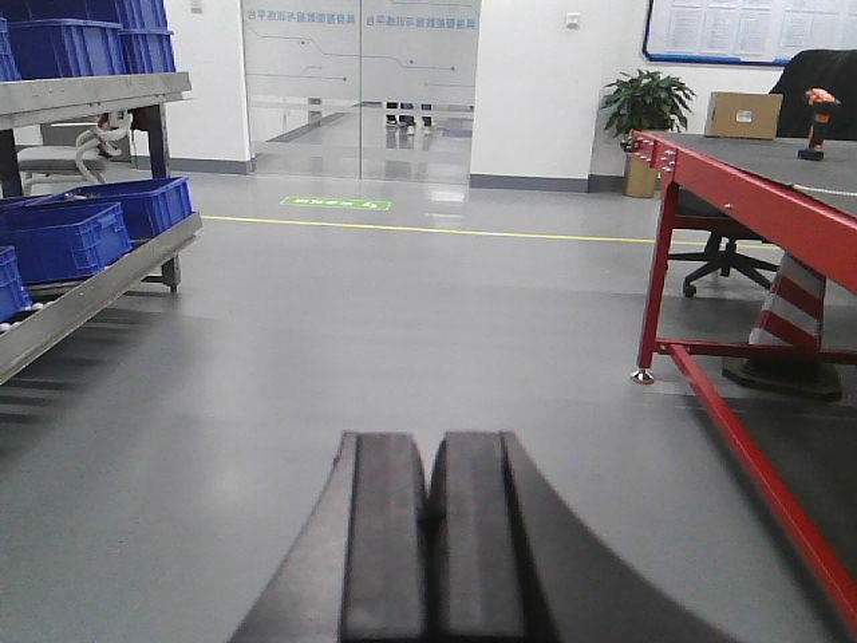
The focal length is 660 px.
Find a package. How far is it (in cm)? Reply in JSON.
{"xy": [737, 114], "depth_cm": 234.2}
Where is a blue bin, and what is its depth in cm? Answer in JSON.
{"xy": [63, 241], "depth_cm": 194.5}
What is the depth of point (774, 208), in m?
1.347
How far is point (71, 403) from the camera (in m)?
1.982
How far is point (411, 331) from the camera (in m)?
2.561
